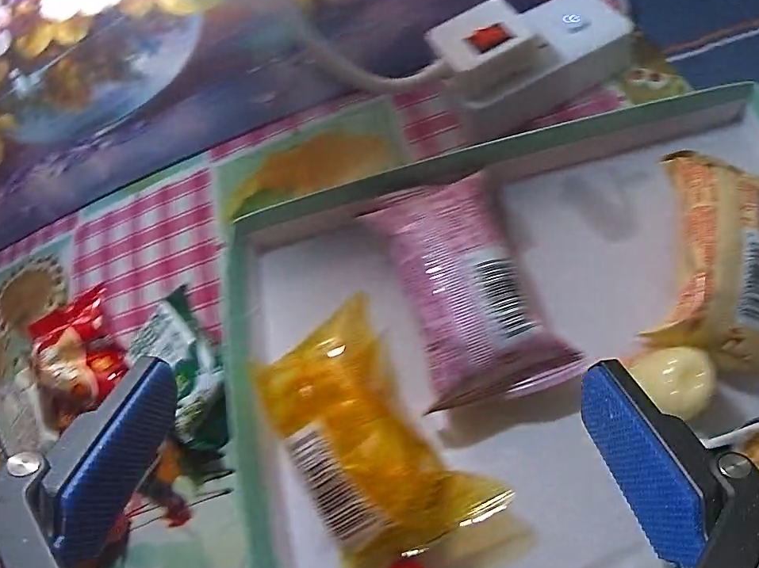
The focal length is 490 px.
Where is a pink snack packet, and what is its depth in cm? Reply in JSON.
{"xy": [451, 254], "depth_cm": 19.1}
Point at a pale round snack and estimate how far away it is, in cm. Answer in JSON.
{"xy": [680, 379], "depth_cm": 14.6}
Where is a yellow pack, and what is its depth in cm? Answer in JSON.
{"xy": [381, 486], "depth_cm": 15.0}
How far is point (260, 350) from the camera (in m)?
0.229
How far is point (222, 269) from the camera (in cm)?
26.5
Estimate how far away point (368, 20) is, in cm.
26.5
